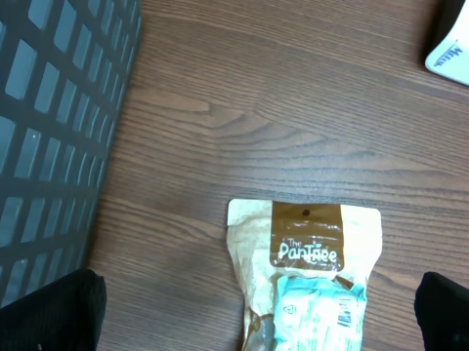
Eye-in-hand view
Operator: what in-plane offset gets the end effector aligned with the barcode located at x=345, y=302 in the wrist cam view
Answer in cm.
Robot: That's 7.9 centimetres to the right and 14.5 centimetres down.
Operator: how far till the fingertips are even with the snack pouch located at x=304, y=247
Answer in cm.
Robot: It's 16.6 centimetres.
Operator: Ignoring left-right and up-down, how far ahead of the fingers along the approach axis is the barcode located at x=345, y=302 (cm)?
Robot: That'd be 12.5 centimetres.
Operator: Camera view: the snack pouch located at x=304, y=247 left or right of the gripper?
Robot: From what I can see, right.
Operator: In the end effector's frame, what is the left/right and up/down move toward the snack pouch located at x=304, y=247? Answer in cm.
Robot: Aligning the claw with the snack pouch located at x=304, y=247 in the gripper's own frame takes 4.7 centimetres to the right and 11.7 centimetres down.
